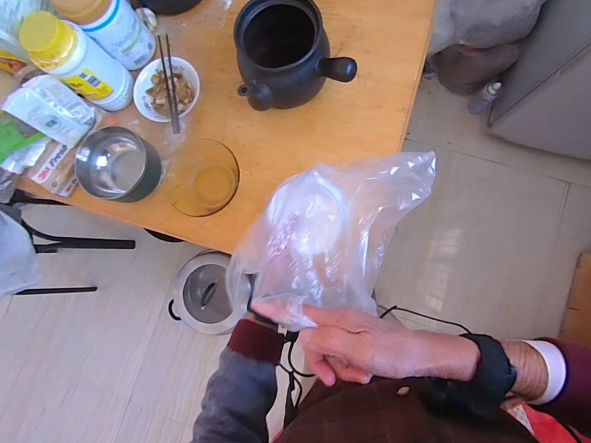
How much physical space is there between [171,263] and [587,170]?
6.495 feet

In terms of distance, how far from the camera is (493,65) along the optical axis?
121.3 cm

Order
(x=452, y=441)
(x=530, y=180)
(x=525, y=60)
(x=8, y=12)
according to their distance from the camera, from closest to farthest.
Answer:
(x=452, y=441) < (x=8, y=12) < (x=525, y=60) < (x=530, y=180)

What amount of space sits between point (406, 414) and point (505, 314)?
1.34 meters

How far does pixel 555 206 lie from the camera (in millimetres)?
1315

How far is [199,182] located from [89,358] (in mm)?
1360

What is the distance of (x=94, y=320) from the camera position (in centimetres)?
146.7

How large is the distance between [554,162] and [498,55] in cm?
54.5

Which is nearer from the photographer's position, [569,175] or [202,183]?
[202,183]

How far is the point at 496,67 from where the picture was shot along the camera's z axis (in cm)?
122.1

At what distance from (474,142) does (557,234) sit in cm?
55.9

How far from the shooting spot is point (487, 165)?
1.30 meters

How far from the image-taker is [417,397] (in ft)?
0.95

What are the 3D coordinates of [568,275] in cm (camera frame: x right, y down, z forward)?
(119.2, 23.4, 125.8)

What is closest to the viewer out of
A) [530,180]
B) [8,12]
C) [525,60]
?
[8,12]

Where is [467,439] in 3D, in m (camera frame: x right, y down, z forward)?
(0.143, 0.182, 0.240)

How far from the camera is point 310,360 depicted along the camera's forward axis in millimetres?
288

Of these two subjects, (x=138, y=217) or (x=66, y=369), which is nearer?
(x=138, y=217)

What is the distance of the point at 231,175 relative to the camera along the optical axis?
678mm

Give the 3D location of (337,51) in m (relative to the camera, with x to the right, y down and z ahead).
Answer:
(0.100, -0.400, 0.679)

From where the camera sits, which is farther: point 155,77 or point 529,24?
point 529,24

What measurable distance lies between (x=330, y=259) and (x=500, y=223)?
54.18 inches

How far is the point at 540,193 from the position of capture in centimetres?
132.9
